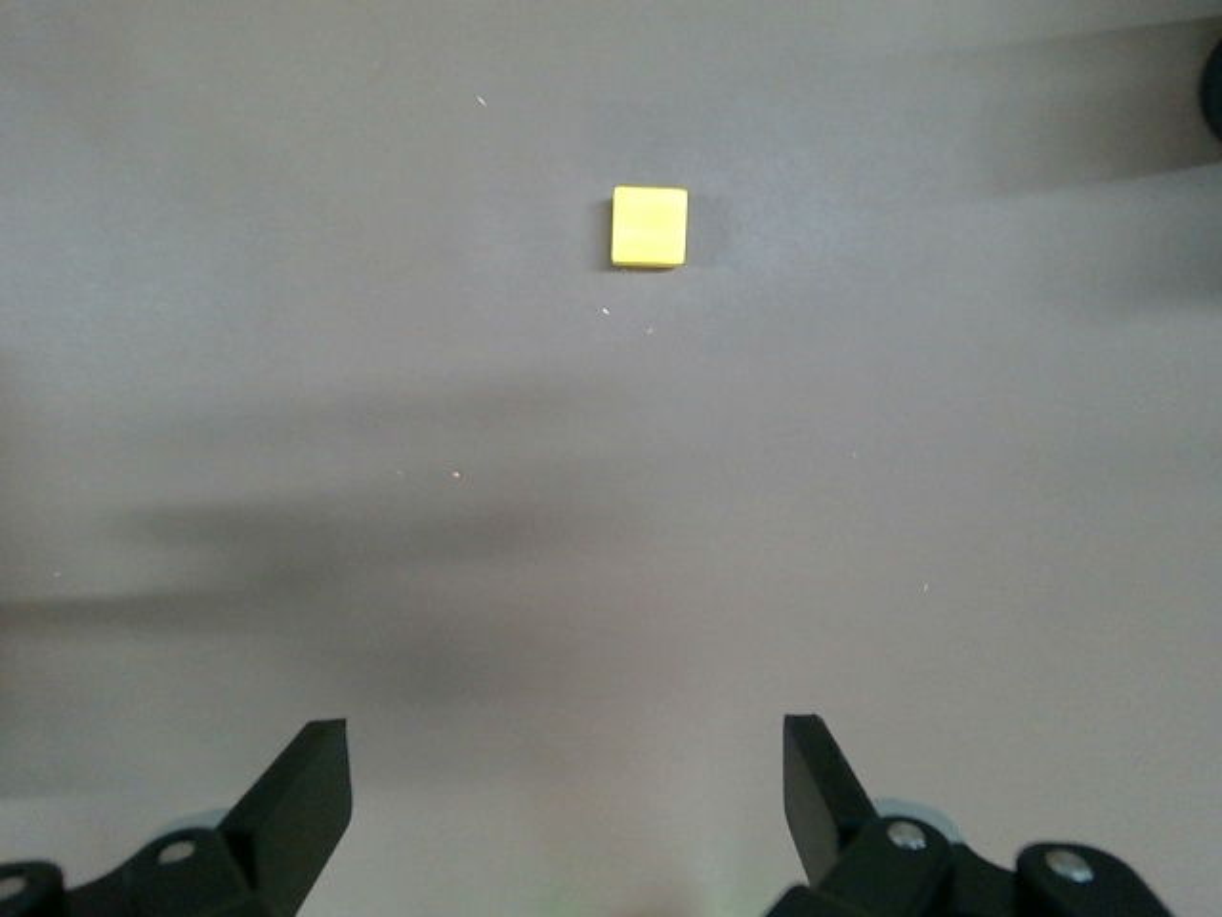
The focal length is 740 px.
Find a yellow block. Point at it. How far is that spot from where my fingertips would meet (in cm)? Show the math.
Where the fingertips would meet: pixel (566, 730), depth ≈ 16.4 cm
Yellow block: pixel (650, 226), depth ≈ 50.0 cm
Ahead = object depth - fingertip depth = 50.0 - 16.4 = 33.6 cm
Right of the fingertips ≈ 3.4 cm
Down from the fingertips ≈ -21.9 cm
Total distance = √(ahead² + right² + down²) = √(33.6² + 3.4² + (-21.9)²) = 40.3 cm
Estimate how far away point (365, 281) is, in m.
0.555
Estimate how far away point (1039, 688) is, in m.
0.625
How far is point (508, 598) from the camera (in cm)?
61.0
